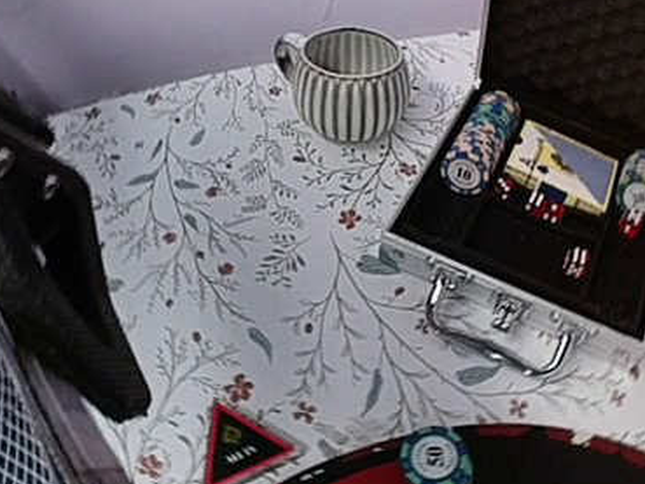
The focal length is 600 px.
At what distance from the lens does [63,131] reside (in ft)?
1.796

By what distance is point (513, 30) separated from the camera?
47.1 cm

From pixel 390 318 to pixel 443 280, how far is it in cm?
4.5

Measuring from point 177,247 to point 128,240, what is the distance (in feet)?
0.140

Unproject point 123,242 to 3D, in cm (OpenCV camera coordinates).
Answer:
(-15.8, -0.1, 45.7)

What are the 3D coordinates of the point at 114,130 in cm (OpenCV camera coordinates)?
(-19.9, -10.9, 54.5)

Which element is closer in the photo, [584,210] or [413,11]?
[584,210]

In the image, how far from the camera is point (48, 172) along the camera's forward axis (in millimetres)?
139

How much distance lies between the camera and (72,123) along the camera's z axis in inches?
21.90

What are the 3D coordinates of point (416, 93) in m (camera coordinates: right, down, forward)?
(0.093, -0.146, 0.570)

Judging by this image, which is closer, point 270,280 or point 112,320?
point 112,320

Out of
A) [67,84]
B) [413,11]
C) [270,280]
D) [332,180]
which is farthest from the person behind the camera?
[413,11]

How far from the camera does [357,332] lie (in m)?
0.404

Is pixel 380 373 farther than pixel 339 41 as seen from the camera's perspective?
No

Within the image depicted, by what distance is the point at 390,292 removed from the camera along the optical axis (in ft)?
1.394

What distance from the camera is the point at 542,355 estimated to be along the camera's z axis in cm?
39.0

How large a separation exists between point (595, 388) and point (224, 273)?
0.279 m

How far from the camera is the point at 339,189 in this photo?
489 mm

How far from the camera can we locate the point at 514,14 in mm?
457

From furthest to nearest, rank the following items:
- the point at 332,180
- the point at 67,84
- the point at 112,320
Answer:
the point at 67,84 → the point at 332,180 → the point at 112,320

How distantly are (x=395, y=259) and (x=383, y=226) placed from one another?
0.043 meters

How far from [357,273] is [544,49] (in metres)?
0.252

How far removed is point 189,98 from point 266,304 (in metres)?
0.258
